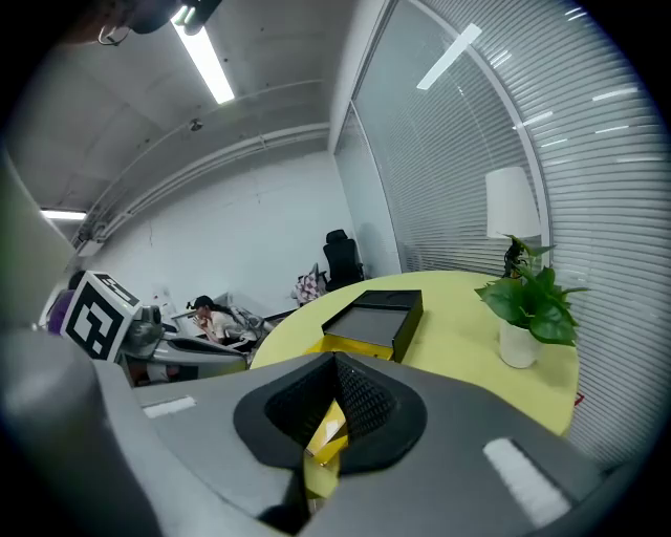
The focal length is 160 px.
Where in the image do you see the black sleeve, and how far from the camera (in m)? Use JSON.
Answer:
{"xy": [377, 315], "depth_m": 0.417}

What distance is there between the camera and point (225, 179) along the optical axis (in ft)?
7.139

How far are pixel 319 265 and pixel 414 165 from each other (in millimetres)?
2014

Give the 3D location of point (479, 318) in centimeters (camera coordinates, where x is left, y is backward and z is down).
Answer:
(-39.2, -33.3, 13.2)

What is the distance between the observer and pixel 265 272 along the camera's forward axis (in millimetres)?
2497

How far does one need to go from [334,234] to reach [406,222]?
144.3 cm

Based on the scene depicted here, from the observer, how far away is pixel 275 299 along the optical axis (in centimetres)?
258.0

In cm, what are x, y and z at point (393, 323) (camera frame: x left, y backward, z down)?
(-13.9, -35.6, 12.9)

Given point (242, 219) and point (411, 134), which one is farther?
point (242, 219)

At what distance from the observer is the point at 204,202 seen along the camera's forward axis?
2169mm

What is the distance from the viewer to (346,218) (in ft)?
8.229

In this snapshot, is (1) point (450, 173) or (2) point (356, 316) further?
(1) point (450, 173)

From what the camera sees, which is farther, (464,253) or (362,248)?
(362,248)

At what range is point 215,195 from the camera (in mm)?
2186

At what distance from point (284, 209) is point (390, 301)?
7.954 feet

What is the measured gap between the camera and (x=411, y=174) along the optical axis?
0.881m

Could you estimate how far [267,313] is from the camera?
2592 mm

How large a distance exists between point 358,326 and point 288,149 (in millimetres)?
2998
